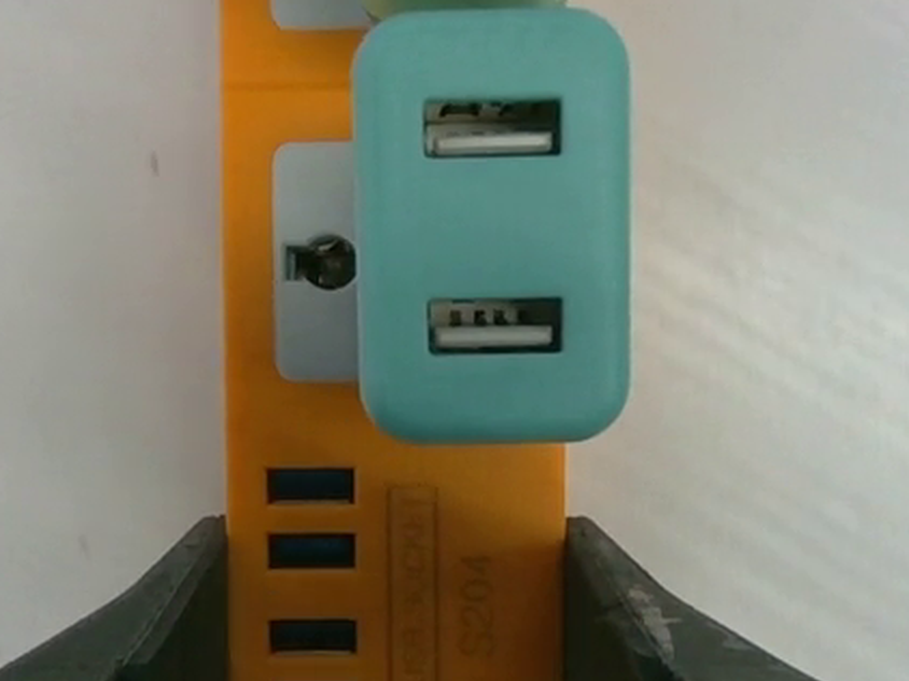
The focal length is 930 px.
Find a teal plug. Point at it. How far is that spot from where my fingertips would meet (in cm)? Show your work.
Where the fingertips would meet: pixel (402, 538), depth ≈ 14.9 cm
Teal plug: pixel (485, 85), depth ≈ 9.6 cm
Forward = object depth - fingertip depth = 9.6 - 14.9 = -5.3 cm
Right of the fingertips ≈ 0.9 cm
Down from the fingertips ≈ -5.3 cm
Straight-line distance = √(forward² + right² + down²) = √((-5.3)² + 0.9² + (-5.3)²) = 7.5 cm
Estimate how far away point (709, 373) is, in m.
0.156
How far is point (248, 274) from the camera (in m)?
0.130
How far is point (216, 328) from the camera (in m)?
0.165
